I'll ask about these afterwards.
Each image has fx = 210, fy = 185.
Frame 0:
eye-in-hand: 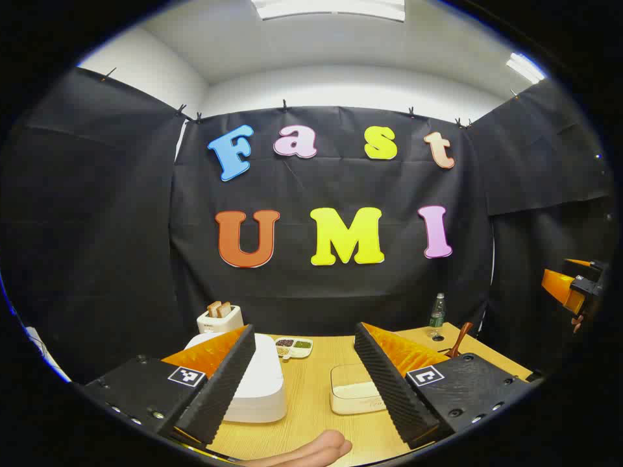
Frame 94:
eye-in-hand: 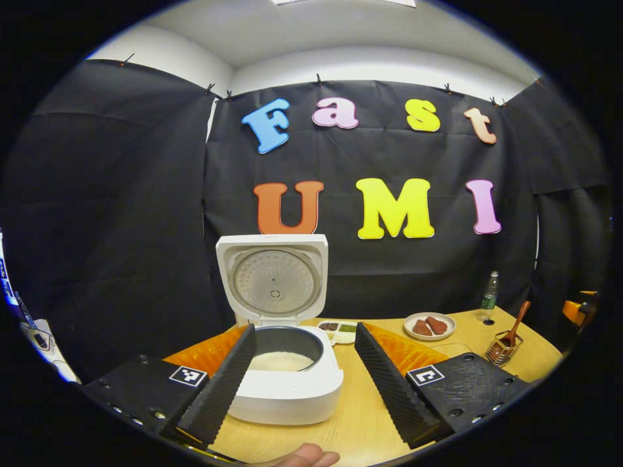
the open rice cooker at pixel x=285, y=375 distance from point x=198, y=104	1.218 metres
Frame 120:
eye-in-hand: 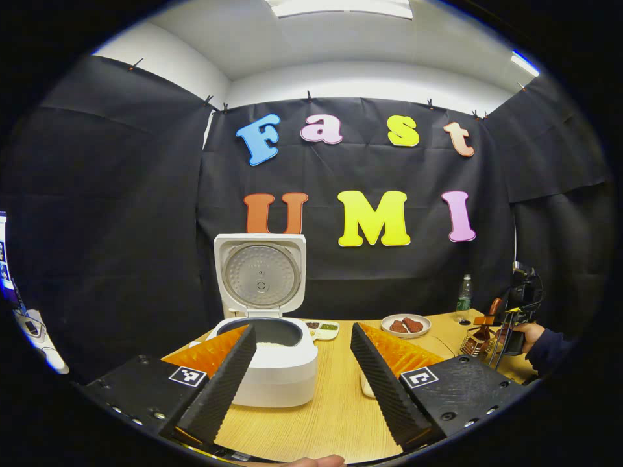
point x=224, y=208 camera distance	0.920 metres
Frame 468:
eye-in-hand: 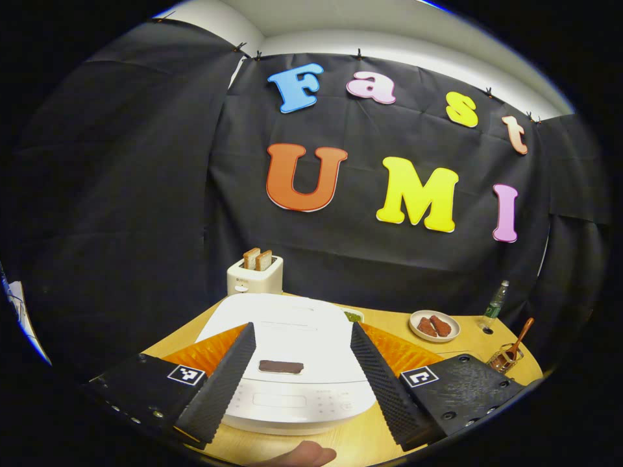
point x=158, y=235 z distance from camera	0.568 metres
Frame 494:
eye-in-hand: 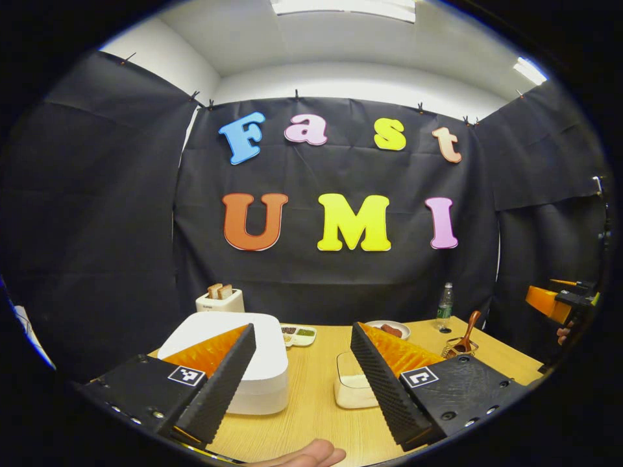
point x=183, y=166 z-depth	0.856 metres
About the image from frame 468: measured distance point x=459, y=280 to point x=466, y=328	0.256 metres
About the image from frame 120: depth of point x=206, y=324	0.823 metres
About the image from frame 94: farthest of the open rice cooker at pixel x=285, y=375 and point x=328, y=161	point x=328, y=161
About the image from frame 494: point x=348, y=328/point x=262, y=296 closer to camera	point x=348, y=328
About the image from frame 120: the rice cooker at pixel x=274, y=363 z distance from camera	0.242 metres
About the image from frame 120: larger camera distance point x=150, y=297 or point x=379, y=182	point x=379, y=182
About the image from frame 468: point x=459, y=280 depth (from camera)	0.681 metres
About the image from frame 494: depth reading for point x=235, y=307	0.649 metres
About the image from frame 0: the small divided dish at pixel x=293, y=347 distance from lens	0.646 metres
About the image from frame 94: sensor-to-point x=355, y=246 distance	0.800 metres
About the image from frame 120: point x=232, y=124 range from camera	0.985 metres
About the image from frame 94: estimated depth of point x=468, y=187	0.705 metres
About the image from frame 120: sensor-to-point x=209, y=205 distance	0.908 metres
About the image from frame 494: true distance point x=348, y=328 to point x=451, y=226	0.724 metres
